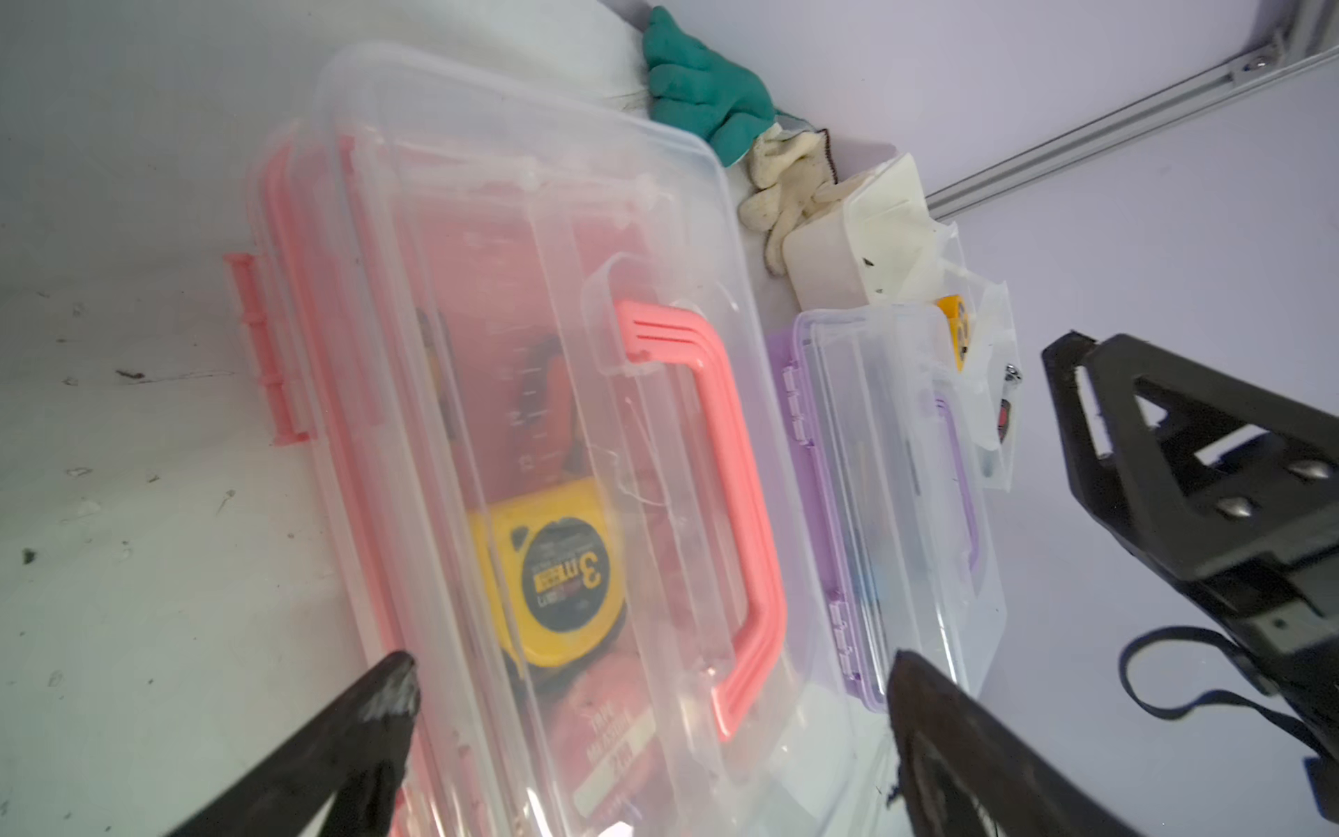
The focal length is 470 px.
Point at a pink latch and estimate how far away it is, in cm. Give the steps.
Pixel: (239, 259)
Opposite edges: (241, 252), (292, 443)
Apparent span = √((292 − 241)² + (443 − 252)²) = 198 px
Physical span ≈ 6.9 cm
Distance = focal length × physical span / apparent span = 470 × 6.9 / 198 = 16.4 cm
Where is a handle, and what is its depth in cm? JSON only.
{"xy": [667, 335], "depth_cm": 13.7}
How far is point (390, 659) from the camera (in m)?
0.09
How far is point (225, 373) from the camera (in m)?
0.17
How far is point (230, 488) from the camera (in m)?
0.17
